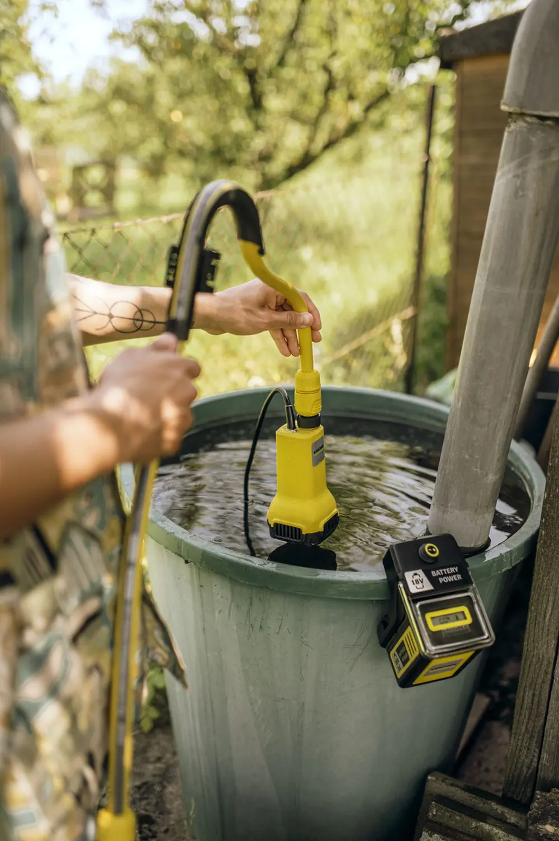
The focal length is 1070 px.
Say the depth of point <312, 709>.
I'd estimate 1.51 m.

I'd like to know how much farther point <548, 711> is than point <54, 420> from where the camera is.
Looks like 0.57 m.

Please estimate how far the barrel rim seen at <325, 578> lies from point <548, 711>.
0.47 m or so.

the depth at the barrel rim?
The barrel rim sits about 1.40 m away.

